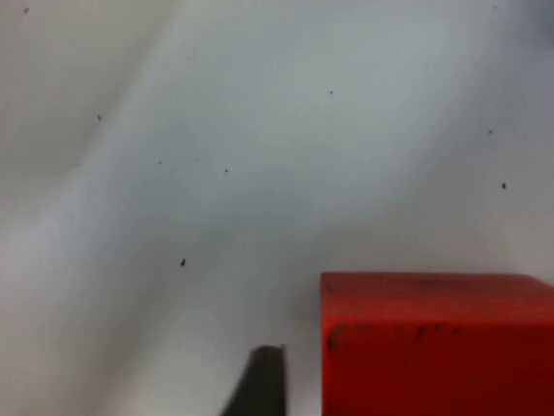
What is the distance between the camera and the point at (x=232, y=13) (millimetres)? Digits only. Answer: 149
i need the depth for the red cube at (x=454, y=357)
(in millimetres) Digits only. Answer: 99
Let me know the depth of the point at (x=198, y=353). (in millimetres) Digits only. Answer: 152
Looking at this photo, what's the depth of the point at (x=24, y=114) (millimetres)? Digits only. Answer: 153
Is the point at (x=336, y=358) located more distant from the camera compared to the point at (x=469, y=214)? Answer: No.
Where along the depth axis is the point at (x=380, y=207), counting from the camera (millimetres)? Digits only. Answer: 148
